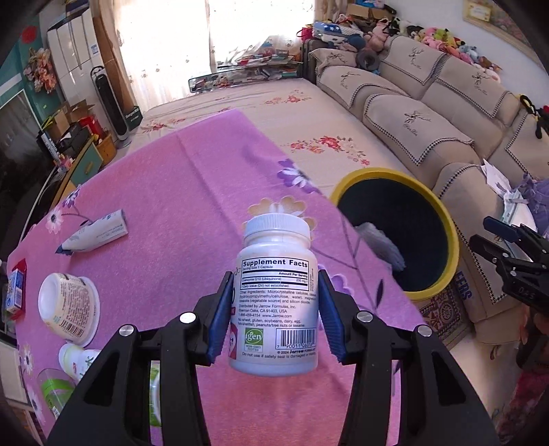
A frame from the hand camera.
Input: Do you know how wide the white supplement bottle is? No need to be exact.
Output: approximately 41 mm
Input: distance between the white supplement bottle at x=275, y=298 and the beige sofa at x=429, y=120? No need to be exact.
Output: approximately 1322 mm
Input: Compute the depth of the pink flowered tablecloth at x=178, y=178 in camera coordinates. No need to be exact.
Output: approximately 259 mm
Input: Camera-to-beige sofa range? No need to be exact.
Output: approximately 835 mm
Input: Estimate how far from the lens the white supplement bottle is. No need to be exact.
Output: approximately 88 mm
Input: How far is the pink flowered tablecloth to the white tube at x=96, y=233? No need to be exact.
Output: approximately 134 mm
